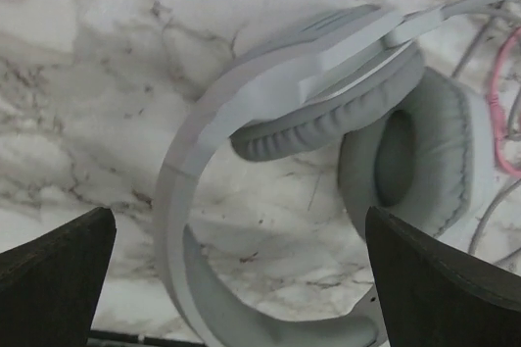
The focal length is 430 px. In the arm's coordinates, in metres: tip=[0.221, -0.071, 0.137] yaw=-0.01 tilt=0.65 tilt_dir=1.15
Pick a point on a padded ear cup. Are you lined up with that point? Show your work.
Padded ear cup: at (300, 132)
Going straight down, the gripper lands at: (185, 136)
Error right in the image ≈ 0.040 m
Error up in the image ≈ 0.018 m
Image right, in the arm's axes = (cos(yaw), sin(yaw)) = (cos(-0.01), sin(-0.01)) = (1.000, -0.010)
Image up, in the arm's axes = (-sin(yaw), cos(yaw)) = (0.010, 1.000)
Move = error right * image right + error up * image up = 0.040 * (1.000, -0.010) + 0.018 * (0.010, 1.000) = (0.040, 0.018) m
Goal = tip + move = (0.221, -0.071) + (0.040, 0.018) = (0.261, -0.053) m
Length of the move = sqrt(0.040^2 + 0.018^2) = 0.044 m
Lined up (within 0.02 m)? 0.044 >= 0.02, so no
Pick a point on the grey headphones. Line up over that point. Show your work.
Grey headphones: at (337, 81)
Going straight down, the gripper lands at: (185, 136)
Error right in the image ≈ 0.058 m
Error up in the image ≈ 0.041 m
Image right, in the arm's axes = (cos(yaw), sin(yaw)) = (cos(-0.01), sin(-0.01)) = (1.000, -0.010)
Image up, in the arm's axes = (-sin(yaw), cos(yaw)) = (0.010, 1.000)
Move = error right * image right + error up * image up = 0.058 * (1.000, -0.010) + 0.041 * (0.010, 1.000) = (0.058, 0.040) m
Goal = tip + move = (0.221, -0.071) + (0.058, 0.040) = (0.279, -0.031) m
Length of the move = sqrt(0.058^2 + 0.040^2) = 0.070 m
Already lined up (within 0.02 m)? 0.070 >= 0.02, so no
